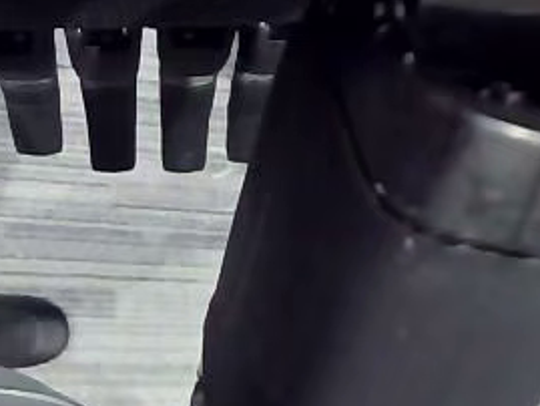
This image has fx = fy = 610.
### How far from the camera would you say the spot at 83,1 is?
7.2 cm.

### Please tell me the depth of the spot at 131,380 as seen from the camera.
58.5 cm.

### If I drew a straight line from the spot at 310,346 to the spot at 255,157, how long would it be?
2.1 cm.

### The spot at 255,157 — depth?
6.6 cm.

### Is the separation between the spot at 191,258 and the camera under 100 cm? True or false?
True.

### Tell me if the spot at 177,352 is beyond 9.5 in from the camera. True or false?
True.

